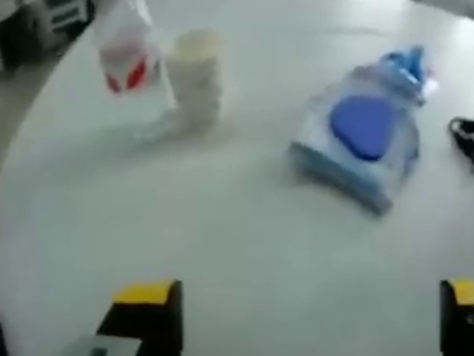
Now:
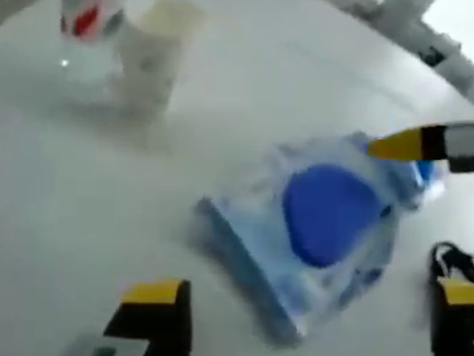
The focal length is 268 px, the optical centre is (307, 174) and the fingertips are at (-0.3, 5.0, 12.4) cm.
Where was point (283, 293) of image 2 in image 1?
[369, 179]
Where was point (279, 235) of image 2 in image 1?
[344, 151]
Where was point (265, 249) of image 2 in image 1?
[344, 160]
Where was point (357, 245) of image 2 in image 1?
[394, 140]
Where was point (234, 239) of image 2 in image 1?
[326, 159]
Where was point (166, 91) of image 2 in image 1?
[219, 96]
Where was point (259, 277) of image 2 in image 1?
[351, 175]
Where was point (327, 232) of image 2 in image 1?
[372, 138]
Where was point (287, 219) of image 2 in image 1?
[342, 141]
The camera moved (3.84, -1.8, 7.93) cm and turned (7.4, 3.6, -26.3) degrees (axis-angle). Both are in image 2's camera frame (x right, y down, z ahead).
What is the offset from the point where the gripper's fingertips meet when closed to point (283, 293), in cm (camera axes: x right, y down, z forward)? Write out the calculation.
Match in image 1: (369, 179)
Lens distortion: too large to triangulate
Estimated depth ≈ 14.5 cm
Right of the camera ≈ -1.4 cm
Down from the camera ≈ 7.0 cm
Offset = (right, down, depth) - fingertips = (-1.4, 7.0, 14.5) - (-0.3, 5.0, 12.4) = (-1.1, 2.0, 2.1) cm
If I closed now, would that point be between the fingertips? no
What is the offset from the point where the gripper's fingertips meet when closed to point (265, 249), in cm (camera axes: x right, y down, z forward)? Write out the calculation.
Match in image 1: (344, 160)
Lens distortion: small
Without the rotation = (344, 160) rotated by (-7.4, -3.6, 26.3) degrees = (322, 208)
Disparity in x = 322 - 265 = 57 px
Pixels from centre = 322 - 307 = 15 px
Depth = (focal length * move right - pixels from centre * move ahead) / disparity = (268 * 3.84 - 15 * 7.93) / 57 = (1029.12 - 118.95) / 57 = 910.17 / 57 = 16.0 cm
Right of the camera ≈ -2.6 cm
Down from the camera ≈ 4.7 cm
Offset = (right, down, depth) - fingertips = (-2.6, 4.7, 16.0) - (-0.3, 5.0, 12.4) = (-2.3, -0.3, 3.6) cm
If I closed now, would that point be between the fingertips? no
